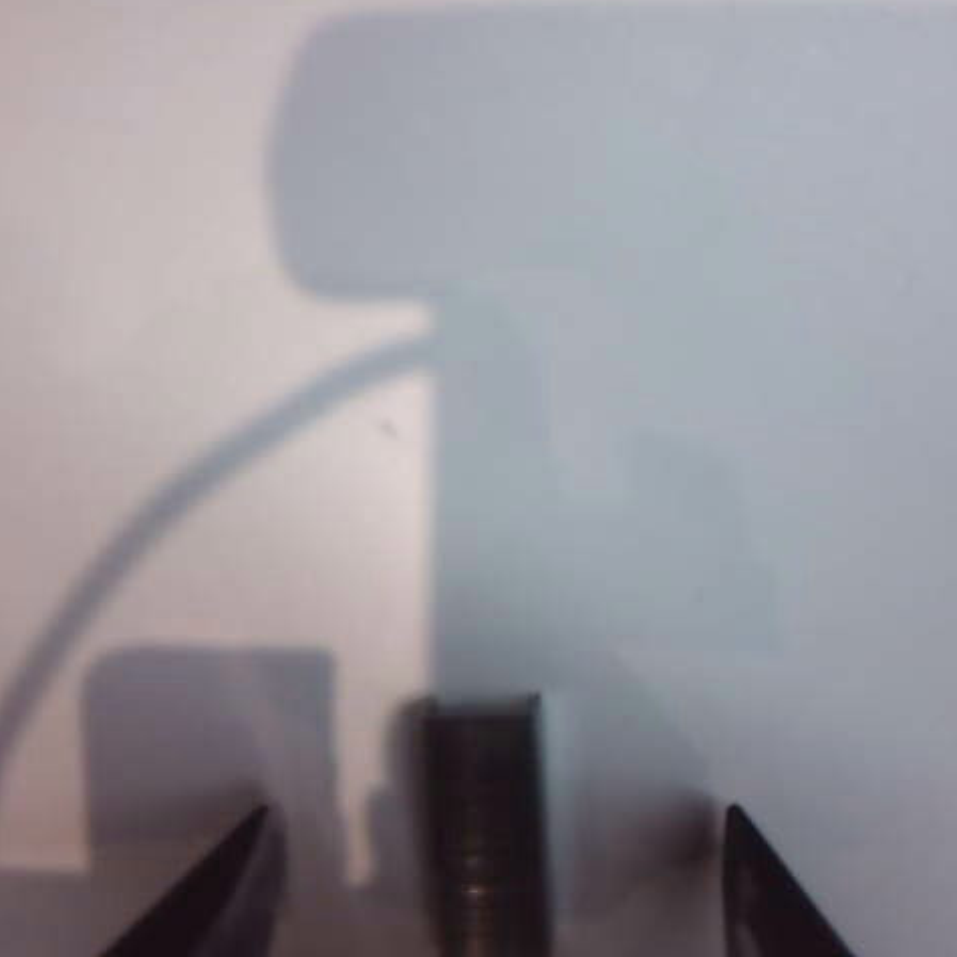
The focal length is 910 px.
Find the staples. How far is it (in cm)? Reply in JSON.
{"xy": [484, 825], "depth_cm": 9.9}
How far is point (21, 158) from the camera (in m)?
0.098
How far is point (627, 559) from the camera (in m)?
0.100
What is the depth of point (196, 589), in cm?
10.4
